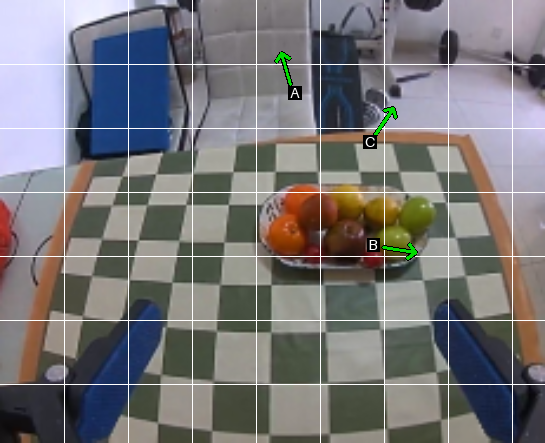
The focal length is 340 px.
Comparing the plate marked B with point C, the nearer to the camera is the plate marked B.
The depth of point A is 112.6 cm.
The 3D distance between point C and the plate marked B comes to 159.8 cm.
